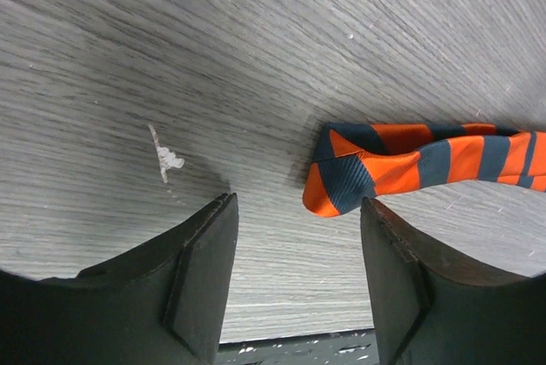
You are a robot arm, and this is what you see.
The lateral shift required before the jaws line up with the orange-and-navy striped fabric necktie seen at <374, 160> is 1.2 in to the right.
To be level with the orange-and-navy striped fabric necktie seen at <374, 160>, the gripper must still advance 0.6 in.
